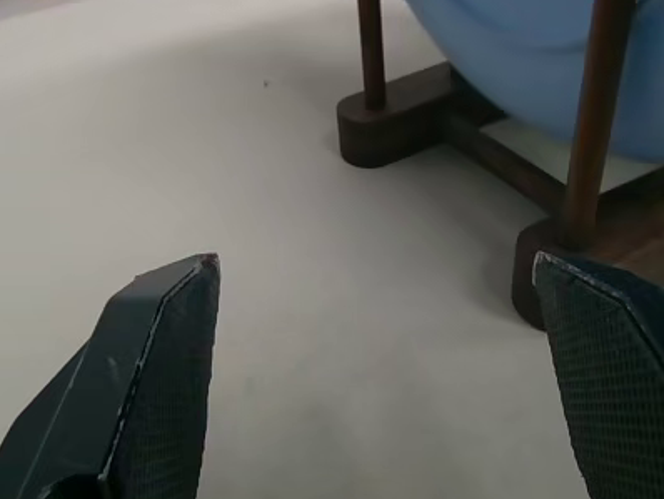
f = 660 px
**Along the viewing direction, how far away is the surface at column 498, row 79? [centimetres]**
18.6 centimetres

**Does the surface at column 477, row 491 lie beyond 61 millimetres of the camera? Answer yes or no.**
Yes

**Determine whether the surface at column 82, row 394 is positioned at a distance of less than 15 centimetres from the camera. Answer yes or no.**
Yes

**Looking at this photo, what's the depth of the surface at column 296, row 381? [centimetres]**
16.8 centimetres

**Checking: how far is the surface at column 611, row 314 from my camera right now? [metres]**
0.080 metres

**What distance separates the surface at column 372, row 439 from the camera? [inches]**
6.0 inches

